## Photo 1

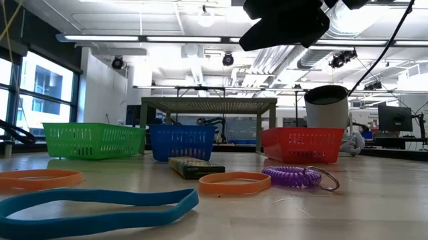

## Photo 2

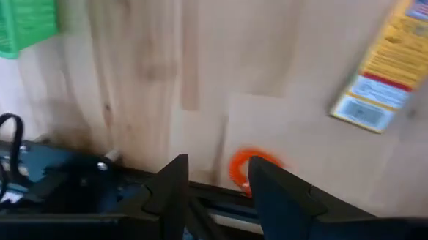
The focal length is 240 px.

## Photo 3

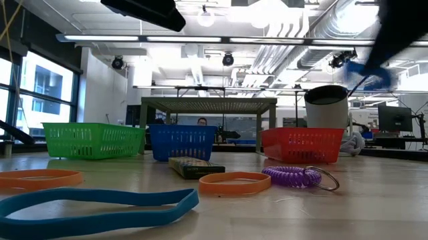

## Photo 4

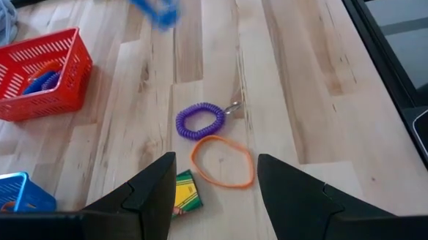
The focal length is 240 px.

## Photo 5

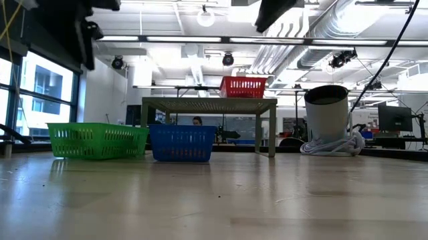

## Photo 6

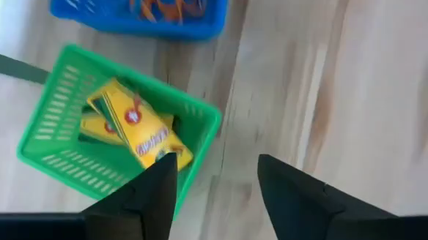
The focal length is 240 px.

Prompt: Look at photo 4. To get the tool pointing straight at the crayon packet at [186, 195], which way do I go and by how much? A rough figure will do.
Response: 1 inch left, then 3 inches down

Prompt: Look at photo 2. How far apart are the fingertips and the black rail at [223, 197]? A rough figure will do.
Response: ~6 inches

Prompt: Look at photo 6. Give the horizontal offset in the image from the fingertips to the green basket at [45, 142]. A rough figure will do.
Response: 6 inches left

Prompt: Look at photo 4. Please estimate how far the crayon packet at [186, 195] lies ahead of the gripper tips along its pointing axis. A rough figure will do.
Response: ~3 inches

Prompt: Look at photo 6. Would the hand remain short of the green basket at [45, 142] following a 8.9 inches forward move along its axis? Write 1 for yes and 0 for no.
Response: 0

